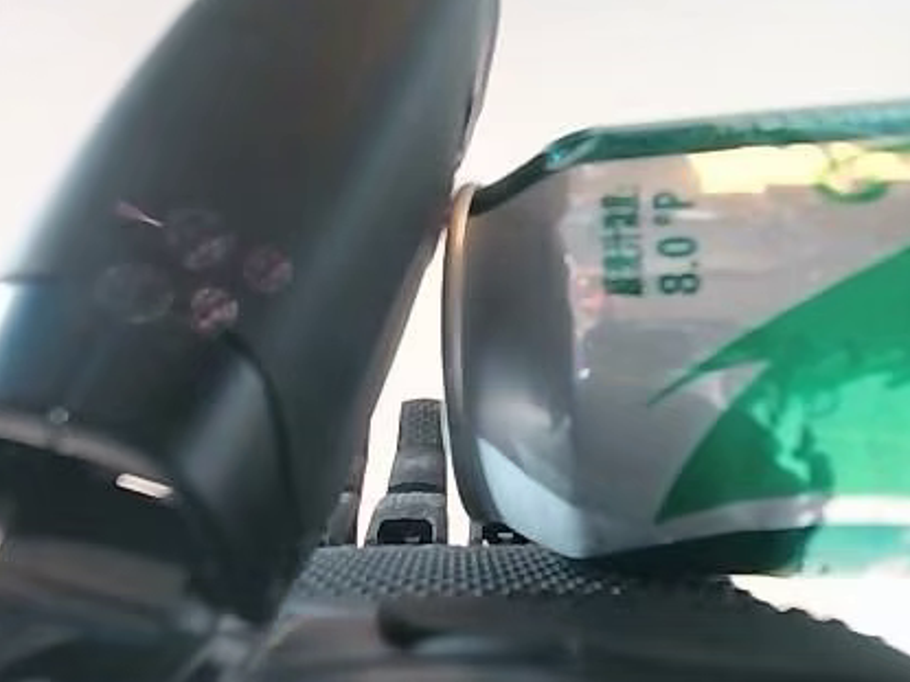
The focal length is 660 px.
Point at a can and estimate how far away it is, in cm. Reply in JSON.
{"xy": [823, 347], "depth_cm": 6.9}
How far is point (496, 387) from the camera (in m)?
0.082
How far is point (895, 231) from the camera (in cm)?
6.8
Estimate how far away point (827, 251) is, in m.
0.069
